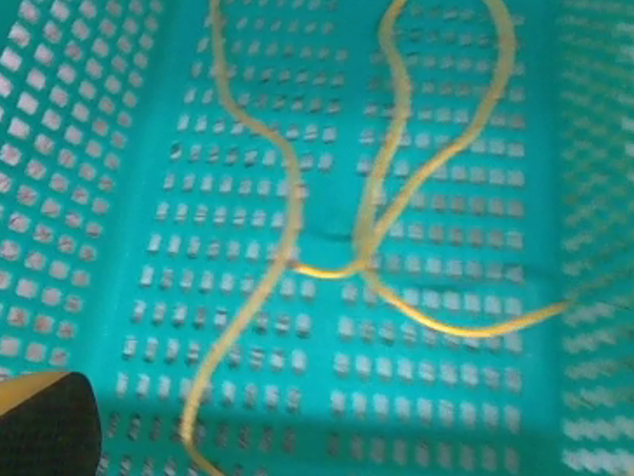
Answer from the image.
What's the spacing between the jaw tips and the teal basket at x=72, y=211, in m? 0.232 meters in a straight line.
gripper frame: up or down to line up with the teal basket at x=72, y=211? You'd move down.
